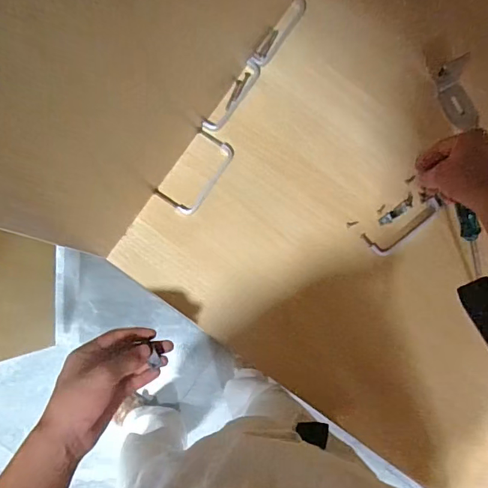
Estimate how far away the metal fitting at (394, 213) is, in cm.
57.4
